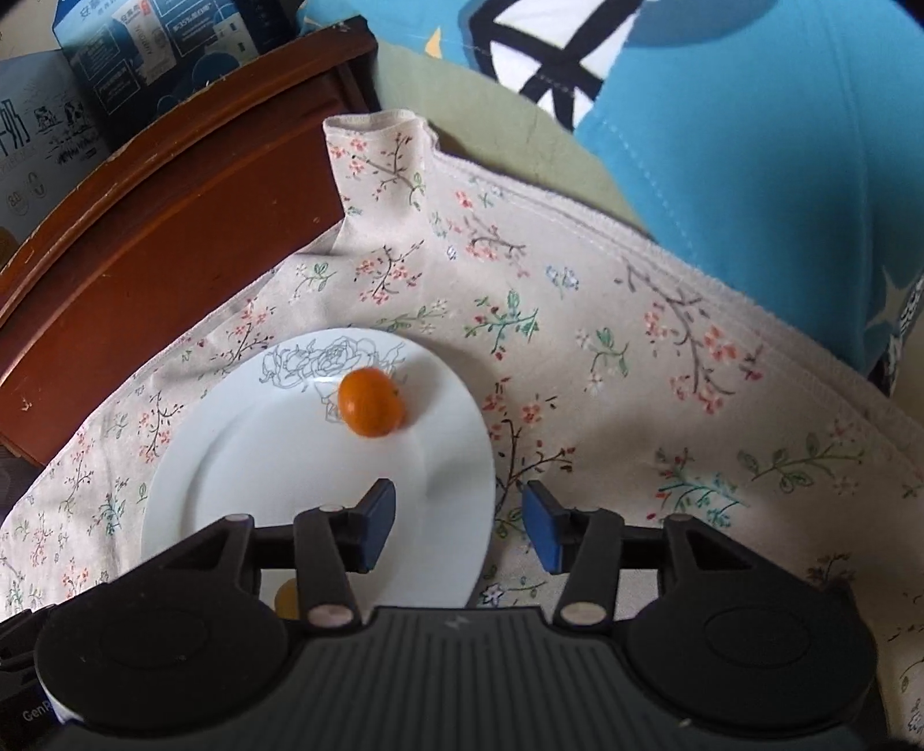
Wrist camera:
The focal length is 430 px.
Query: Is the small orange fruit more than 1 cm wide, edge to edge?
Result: Yes
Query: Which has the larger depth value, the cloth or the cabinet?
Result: The cabinet
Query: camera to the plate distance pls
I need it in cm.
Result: 20.9 cm
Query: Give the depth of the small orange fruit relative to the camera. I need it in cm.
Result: 18.3 cm
